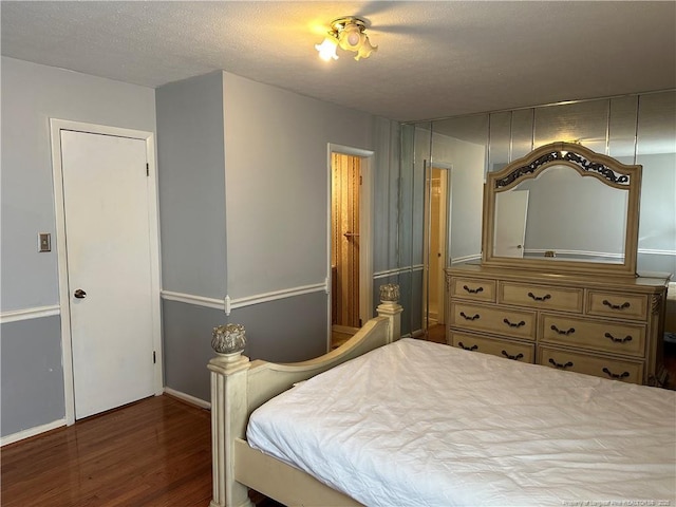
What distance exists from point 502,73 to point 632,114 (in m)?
1.27

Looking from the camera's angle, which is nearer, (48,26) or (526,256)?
(48,26)

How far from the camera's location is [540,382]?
2.11 metres

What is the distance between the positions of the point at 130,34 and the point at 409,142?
118 inches

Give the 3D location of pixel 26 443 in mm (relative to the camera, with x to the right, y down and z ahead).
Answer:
(-1880, 1146, 2791)

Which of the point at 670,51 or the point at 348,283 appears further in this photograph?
the point at 348,283

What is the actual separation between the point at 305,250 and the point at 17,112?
2.05 metres

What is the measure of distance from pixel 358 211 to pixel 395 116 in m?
1.06

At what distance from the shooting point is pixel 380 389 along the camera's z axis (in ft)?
6.69

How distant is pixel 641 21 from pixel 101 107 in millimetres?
3161

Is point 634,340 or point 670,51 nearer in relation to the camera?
point 670,51

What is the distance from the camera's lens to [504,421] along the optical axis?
173cm

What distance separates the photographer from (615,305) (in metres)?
3.16

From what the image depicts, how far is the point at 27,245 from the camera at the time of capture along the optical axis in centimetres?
282

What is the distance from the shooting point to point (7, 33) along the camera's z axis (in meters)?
2.32

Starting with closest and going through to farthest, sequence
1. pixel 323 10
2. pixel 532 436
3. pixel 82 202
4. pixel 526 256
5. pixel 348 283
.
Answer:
1. pixel 532 436
2. pixel 323 10
3. pixel 82 202
4. pixel 526 256
5. pixel 348 283

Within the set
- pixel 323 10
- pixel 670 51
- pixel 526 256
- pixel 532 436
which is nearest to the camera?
pixel 532 436

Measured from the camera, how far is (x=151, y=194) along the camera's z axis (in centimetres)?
343

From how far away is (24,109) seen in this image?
277 centimetres

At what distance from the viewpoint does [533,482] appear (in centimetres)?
136

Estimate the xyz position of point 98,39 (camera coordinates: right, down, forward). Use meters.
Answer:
(-1.24, -1.11, 2.40)

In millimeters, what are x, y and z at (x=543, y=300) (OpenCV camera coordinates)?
(1528, 350, 3436)

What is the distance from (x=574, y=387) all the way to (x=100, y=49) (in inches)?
117
